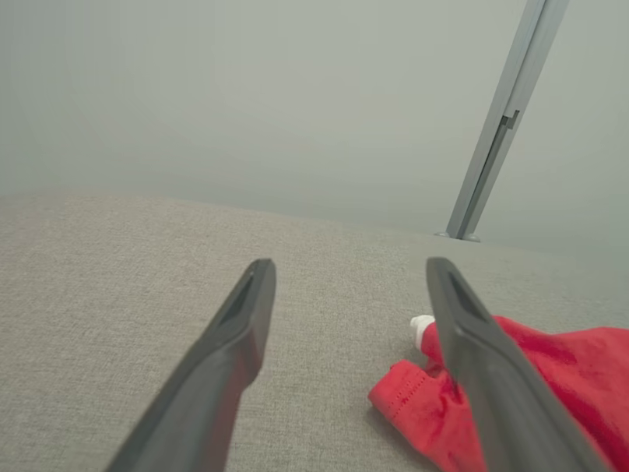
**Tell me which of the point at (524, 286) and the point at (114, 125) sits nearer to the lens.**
point at (524, 286)

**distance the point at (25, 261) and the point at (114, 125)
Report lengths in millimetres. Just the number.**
441

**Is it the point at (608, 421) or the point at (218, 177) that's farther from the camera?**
point at (218, 177)

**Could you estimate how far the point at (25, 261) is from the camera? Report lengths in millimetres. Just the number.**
312

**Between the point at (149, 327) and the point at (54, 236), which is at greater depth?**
point at (54, 236)

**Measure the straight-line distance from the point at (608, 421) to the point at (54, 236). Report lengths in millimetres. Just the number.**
420

